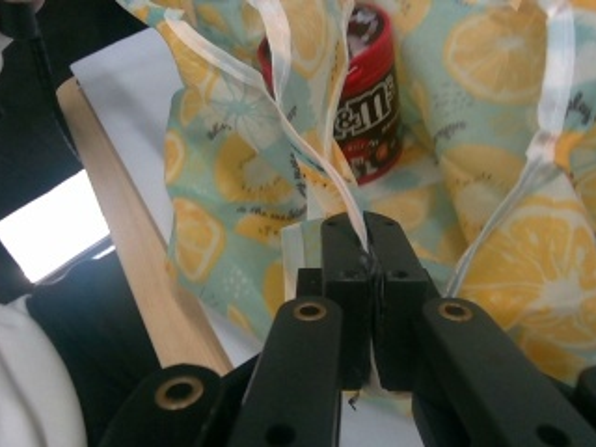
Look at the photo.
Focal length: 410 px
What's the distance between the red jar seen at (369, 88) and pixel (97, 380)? 28.4 centimeters
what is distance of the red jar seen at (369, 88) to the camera 18.0 centimeters
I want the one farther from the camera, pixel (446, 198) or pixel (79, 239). pixel (79, 239)
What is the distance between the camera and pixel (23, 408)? 25.1 centimeters
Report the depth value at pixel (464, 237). 17.1 centimeters
